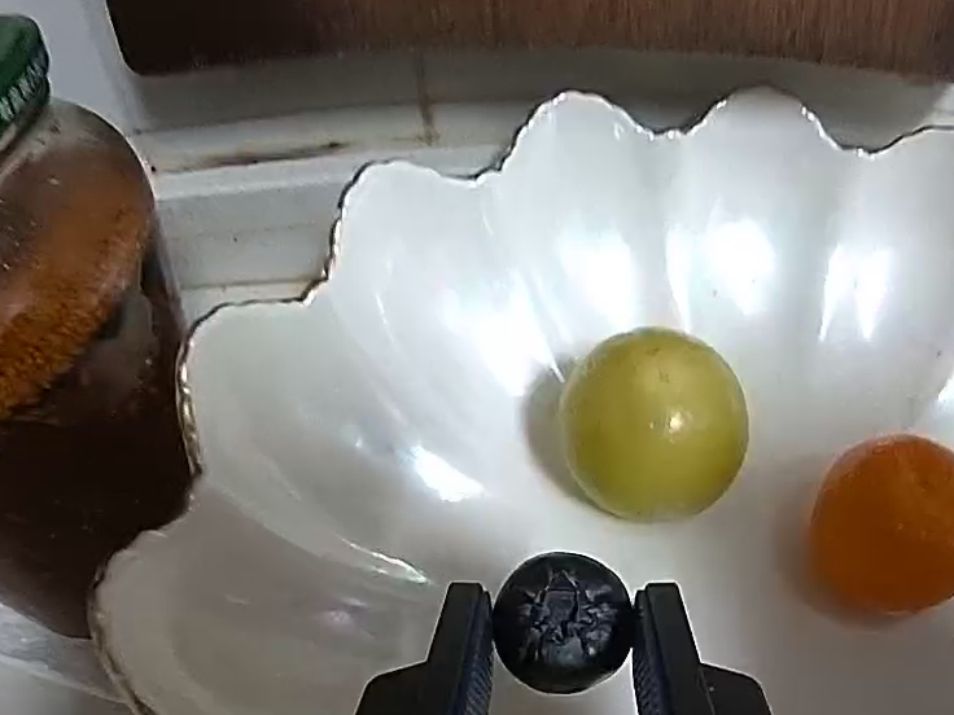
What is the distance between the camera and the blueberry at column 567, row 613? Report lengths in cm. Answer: 11.8cm
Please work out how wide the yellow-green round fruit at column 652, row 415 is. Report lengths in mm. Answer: 45mm
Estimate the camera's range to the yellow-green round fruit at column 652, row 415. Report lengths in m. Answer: 0.181m
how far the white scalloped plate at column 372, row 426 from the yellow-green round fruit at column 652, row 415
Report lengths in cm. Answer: 6.9cm
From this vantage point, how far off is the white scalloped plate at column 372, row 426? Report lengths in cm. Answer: 19.4cm
